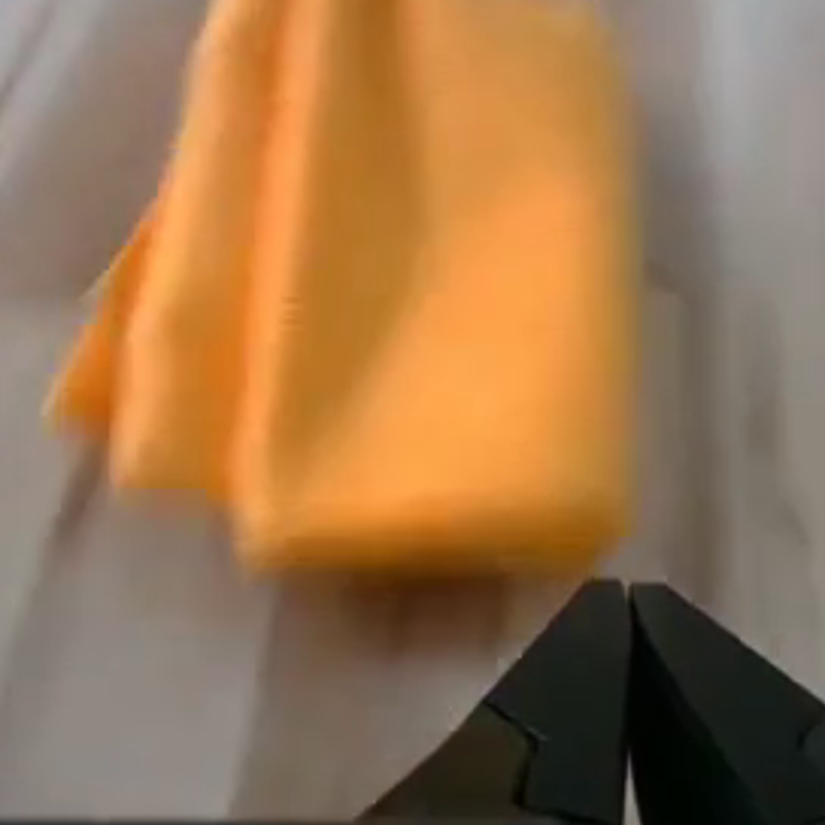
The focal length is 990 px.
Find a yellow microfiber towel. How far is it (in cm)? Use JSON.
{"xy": [353, 359], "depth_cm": 18.0}
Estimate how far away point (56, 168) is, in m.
0.227
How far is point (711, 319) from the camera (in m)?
0.234
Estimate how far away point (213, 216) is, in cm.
18.8
